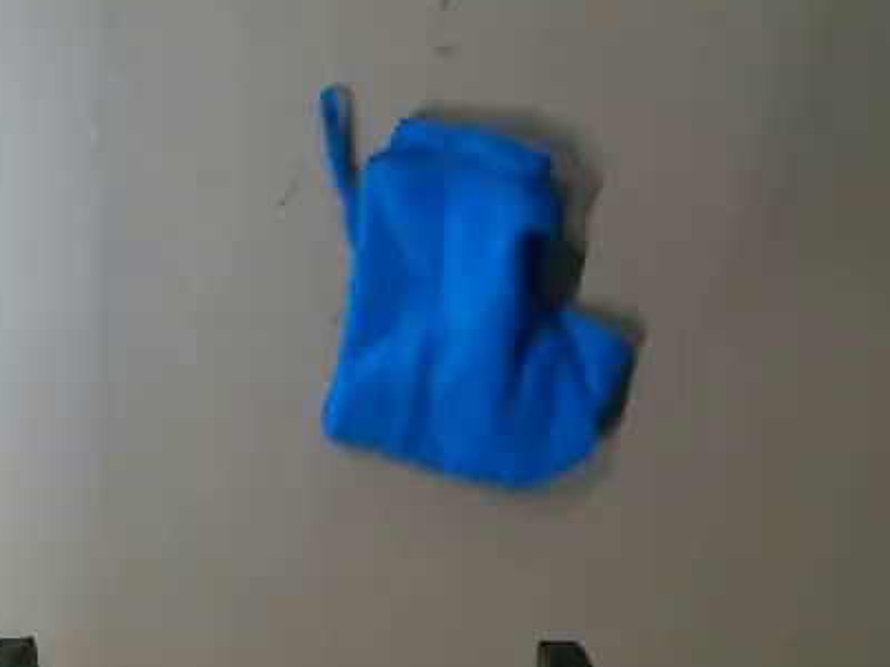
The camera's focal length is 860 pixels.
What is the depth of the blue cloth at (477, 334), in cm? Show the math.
Actual size ≈ 15.1 cm
Edges: (475, 129), (480, 480)
Size in pixels = √((480 − 475)² + (480 − 129)²) = 351 px
Distance from the camera = focal length × actual size / size in pixels = 860 × 15.1 / 351 = 37.0 cm
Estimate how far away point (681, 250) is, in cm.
36.3
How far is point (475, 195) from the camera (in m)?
0.333
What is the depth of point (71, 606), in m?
0.434
